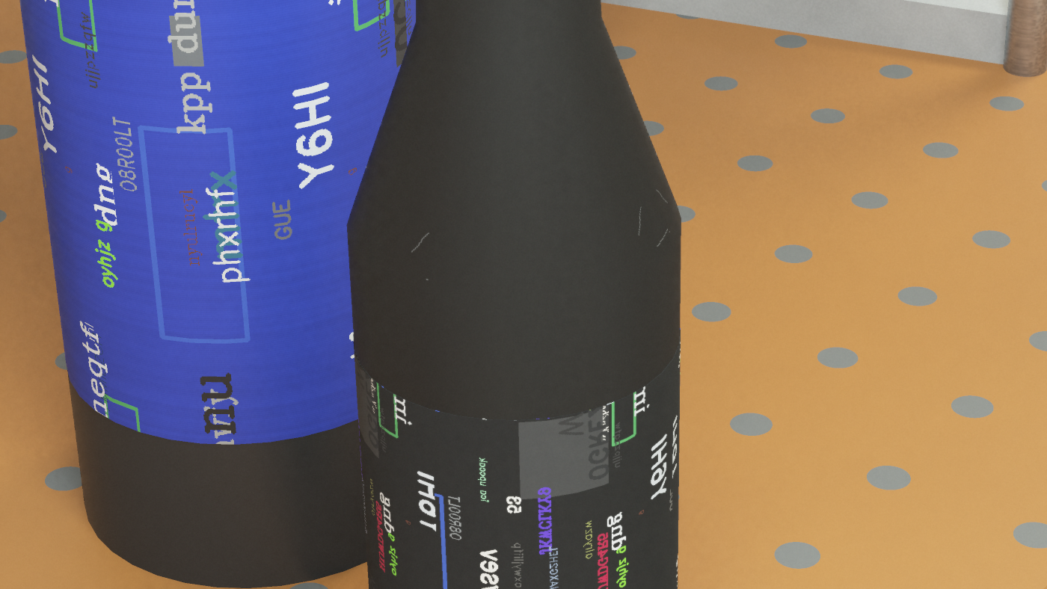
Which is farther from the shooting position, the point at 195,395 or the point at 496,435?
the point at 195,395

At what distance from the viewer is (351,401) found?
0.58 metres

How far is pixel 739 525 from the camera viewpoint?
2.029 ft

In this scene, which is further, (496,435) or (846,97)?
(846,97)

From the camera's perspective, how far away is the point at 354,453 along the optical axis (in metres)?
0.59

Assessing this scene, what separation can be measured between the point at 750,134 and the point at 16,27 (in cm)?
26.2

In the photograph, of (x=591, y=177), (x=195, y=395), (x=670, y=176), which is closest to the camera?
(x=591, y=177)

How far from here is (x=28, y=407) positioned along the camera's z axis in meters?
0.67

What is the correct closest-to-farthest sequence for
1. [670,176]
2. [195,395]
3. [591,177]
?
[591,177] → [195,395] → [670,176]

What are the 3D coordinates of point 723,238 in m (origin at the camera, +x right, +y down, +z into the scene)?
(0.058, -0.016, 0.743)

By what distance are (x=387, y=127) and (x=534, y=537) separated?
7.8cm

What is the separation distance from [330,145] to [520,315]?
0.417 ft

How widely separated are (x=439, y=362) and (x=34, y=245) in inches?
12.96

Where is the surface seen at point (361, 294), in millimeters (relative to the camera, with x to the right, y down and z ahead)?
(-29, 0, 455)

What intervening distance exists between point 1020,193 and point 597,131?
35.3 cm

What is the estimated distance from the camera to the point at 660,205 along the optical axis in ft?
1.48

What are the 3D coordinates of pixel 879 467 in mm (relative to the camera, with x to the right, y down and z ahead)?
(88, 43, 639)

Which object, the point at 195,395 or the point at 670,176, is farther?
the point at 670,176

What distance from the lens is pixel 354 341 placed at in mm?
467

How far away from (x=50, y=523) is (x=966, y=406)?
0.765 feet

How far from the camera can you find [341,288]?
0.57 m

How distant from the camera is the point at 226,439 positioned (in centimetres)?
58.0

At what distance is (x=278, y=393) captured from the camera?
1.888ft
